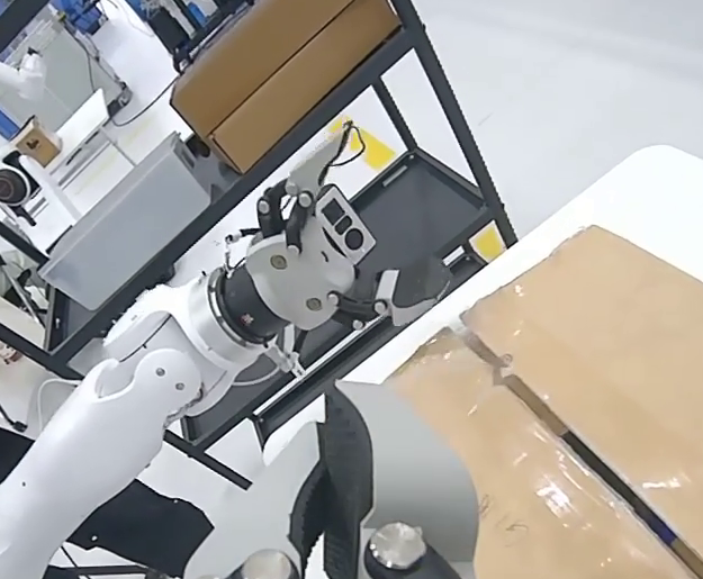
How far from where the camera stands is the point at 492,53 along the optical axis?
6.117 feet

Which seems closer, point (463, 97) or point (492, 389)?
point (492, 389)

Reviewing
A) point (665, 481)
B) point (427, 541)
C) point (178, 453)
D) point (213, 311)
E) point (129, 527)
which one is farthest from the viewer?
point (178, 453)

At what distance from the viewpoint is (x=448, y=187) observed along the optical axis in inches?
41.17

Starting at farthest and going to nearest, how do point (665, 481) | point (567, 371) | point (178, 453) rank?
point (178, 453)
point (567, 371)
point (665, 481)

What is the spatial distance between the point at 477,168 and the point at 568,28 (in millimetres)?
1091

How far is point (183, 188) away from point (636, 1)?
1.51 meters

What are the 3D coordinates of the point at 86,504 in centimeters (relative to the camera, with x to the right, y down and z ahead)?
(-22.5, 18.1, 43.8)

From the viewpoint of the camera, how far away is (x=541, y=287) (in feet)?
1.23

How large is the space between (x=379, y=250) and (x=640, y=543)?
824 millimetres

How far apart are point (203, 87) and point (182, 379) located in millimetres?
492

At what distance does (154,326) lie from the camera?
1.398 ft

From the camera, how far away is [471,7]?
2.12 metres

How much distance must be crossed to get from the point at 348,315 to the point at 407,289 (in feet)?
0.16

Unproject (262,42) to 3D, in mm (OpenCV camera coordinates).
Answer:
(-116, -317, 766)

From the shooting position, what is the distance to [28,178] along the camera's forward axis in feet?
6.29

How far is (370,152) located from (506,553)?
66.25 inches

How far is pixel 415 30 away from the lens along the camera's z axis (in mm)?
797

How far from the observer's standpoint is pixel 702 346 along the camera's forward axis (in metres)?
0.29

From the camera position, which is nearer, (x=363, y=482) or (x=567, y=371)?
(x=363, y=482)

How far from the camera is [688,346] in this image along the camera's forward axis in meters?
0.30

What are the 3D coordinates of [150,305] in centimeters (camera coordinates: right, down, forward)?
(-15.9, 1.5, 43.5)

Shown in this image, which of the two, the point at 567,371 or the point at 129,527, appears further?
the point at 129,527
